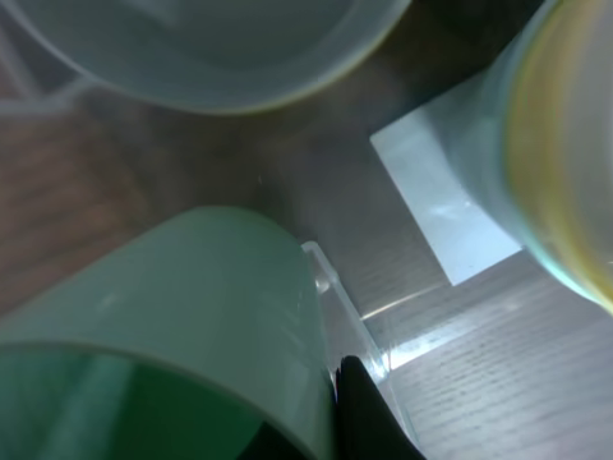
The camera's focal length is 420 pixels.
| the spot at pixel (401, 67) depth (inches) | 6.3 |
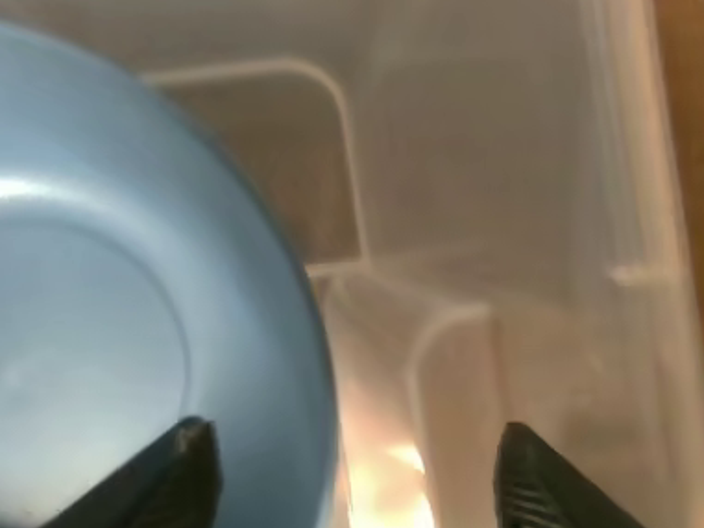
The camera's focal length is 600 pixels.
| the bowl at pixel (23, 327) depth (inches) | 7.1 |
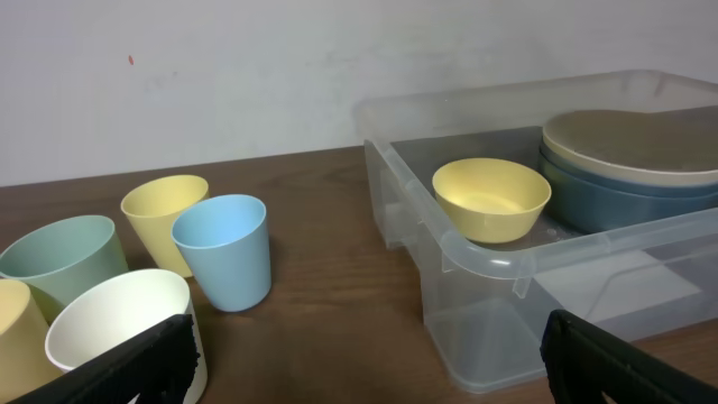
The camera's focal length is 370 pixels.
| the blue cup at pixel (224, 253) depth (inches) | 10.9 |
